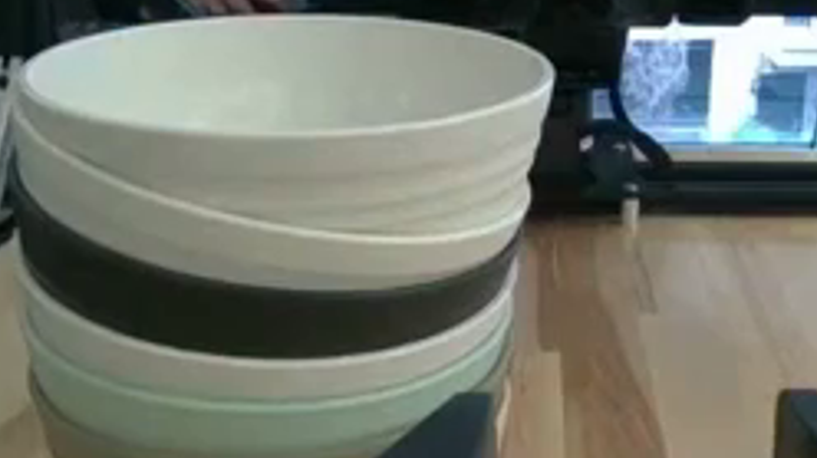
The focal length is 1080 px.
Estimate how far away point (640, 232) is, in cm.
73.8
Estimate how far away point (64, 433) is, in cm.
30.3
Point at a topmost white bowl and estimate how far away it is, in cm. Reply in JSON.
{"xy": [311, 90], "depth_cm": 35.8}
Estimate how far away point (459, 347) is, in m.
0.299
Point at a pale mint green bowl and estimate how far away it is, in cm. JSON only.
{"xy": [232, 433], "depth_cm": 27.9}
